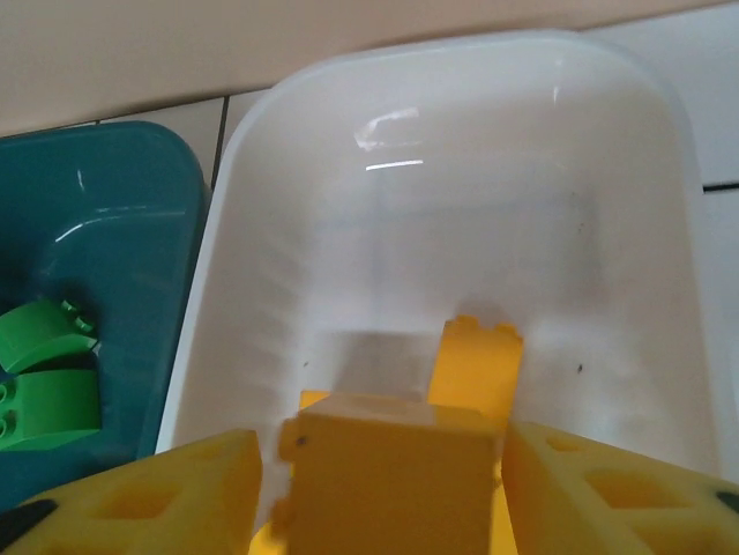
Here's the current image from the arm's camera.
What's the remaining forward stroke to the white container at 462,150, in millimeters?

The gripper's remaining advance to be level with the white container at 462,150 is 159 mm.

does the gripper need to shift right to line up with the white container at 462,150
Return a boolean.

True

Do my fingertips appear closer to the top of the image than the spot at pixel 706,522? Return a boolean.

True.

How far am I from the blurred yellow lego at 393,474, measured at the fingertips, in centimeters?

The distance separating the blurred yellow lego at 393,474 from the fingertips is 1.5 cm.

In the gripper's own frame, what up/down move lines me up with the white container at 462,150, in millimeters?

The up/down offset of the white container at 462,150 from the tool axis, in the end effector's frame, is 31 mm up.

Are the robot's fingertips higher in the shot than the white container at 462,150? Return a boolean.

False.

